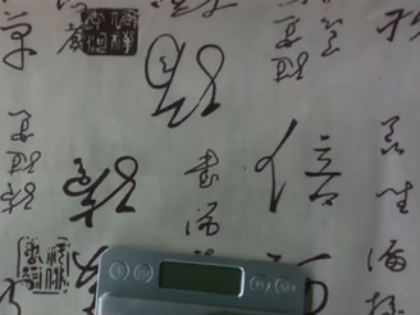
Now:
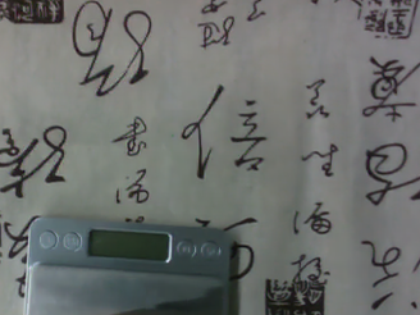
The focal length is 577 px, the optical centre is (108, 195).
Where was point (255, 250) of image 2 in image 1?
[329, 287]
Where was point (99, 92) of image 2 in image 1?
[170, 124]
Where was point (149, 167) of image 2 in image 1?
[220, 199]
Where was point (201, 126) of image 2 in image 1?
[274, 159]
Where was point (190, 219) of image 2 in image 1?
[261, 253]
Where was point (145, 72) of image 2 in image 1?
[217, 105]
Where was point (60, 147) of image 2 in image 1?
[132, 178]
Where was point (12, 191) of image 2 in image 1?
[81, 220]
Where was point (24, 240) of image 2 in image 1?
[93, 269]
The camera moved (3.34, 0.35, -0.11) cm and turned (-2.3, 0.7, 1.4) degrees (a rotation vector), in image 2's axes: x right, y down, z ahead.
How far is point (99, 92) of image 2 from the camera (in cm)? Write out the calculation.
In image 1: (170, 124)
Lens distortion: small
Without the rotation = (170, 124) rotated by (2.3, -0.7, -1.4) degrees = (161, 99)
Disparity in x = 161 - 99 = 62 px
Pixels from centre = 161 - 108 = 53 px
Depth = (focal length × move right - pixels from centre × move ahead) / disparity = (577 × 3.34 - 53 × (-0.11)) / 62 = (1927.18 - (-5.83)) / 62 = 1933.01 / 62 = 31.2 cm
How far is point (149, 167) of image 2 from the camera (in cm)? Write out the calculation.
In image 1: (220, 199)
Lens distortion: small
Without the rotation = (220, 199) rotated by (2.3, -0.7, -1.4) degrees = (213, 173)
Disparity in x = 213 - 149 = 64 px
Pixels from centre = 213 - 108 = 105 px
Depth = (focal length × move right - pixels from centre × move ahead) / disparity = (577 × 3.34 - 105 × (-0.11)) / 64 = (1927.18 - (-11.55)) / 64 = 1938.73 / 64 = 30.3 cm
